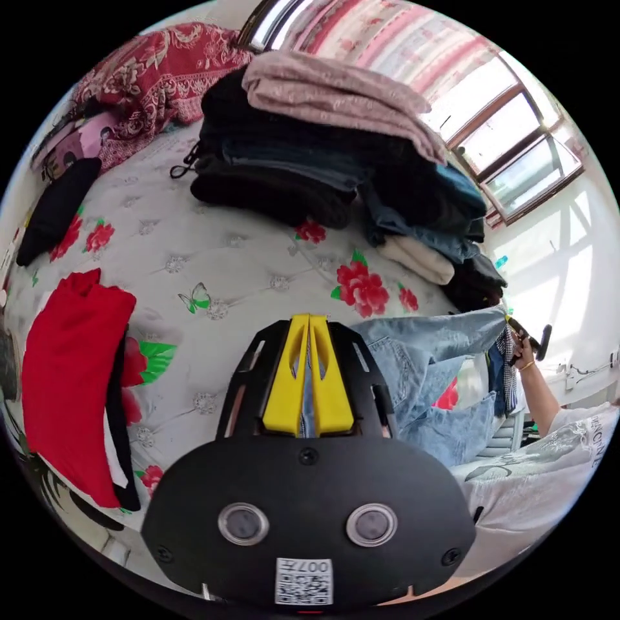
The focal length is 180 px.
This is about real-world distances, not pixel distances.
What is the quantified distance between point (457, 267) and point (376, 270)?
0.978ft

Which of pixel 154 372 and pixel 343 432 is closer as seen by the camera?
pixel 343 432

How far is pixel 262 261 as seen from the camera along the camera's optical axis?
1.013ft

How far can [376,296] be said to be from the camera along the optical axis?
39.6cm

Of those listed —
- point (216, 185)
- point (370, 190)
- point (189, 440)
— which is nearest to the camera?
point (189, 440)

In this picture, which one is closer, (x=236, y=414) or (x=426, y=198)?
(x=236, y=414)

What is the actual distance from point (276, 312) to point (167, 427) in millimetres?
243

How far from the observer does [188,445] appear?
0.18m

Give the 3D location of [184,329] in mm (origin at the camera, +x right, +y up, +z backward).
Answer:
(-181, -20, -225)

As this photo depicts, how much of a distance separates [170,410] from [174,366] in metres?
0.06

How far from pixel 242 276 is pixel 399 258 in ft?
1.30

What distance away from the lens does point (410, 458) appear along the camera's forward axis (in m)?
0.04

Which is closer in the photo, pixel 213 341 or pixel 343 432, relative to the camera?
pixel 343 432

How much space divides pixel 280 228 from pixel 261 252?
78 mm

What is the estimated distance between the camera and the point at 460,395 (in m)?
0.43

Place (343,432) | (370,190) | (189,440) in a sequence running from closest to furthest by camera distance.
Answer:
(343,432) < (189,440) < (370,190)

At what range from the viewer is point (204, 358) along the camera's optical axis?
0.23 m

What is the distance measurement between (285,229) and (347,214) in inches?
5.94

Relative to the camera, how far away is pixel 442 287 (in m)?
0.54

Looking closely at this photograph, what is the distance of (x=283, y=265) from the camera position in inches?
12.74

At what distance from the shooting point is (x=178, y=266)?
0.24m

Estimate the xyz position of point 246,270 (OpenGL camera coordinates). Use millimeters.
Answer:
(-108, 75, -291)

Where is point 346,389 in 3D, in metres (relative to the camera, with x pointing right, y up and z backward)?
(0.016, -0.032, -0.073)
